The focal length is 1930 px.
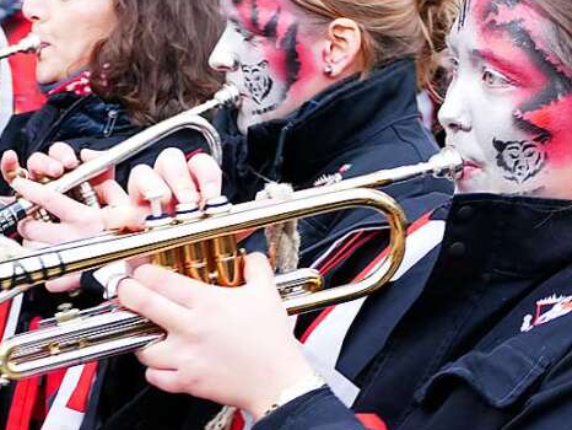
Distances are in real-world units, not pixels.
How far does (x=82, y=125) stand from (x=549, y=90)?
55.4 inches

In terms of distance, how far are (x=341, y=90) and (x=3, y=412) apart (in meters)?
0.85

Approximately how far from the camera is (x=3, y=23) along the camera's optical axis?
5.70 metres

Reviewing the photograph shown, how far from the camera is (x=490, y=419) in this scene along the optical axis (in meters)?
2.05

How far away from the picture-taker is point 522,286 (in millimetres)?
2154

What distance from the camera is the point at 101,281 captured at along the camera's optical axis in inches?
92.4

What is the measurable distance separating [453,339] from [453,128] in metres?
0.24

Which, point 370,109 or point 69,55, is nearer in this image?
point 370,109

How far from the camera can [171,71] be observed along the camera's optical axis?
11.3 ft

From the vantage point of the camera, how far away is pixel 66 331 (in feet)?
7.39

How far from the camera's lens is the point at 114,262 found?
7.35 feet

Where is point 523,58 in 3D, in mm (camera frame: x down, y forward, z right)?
(-174, 2164, 264)

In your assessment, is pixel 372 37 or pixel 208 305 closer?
pixel 208 305

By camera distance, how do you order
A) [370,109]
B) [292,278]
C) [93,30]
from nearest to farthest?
[292,278], [370,109], [93,30]

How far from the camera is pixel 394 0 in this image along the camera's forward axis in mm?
2981

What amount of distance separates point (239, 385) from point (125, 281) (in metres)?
0.18

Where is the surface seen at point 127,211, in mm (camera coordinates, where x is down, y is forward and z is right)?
(-4, 2267, -187)

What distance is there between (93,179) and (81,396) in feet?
1.17

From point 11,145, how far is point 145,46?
0.36 m

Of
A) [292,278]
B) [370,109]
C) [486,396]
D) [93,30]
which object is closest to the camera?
[486,396]

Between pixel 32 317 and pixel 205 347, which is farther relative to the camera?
pixel 32 317

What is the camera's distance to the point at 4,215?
10.2 ft

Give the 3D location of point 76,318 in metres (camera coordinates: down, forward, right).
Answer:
(0.12, 2.27, -0.25)
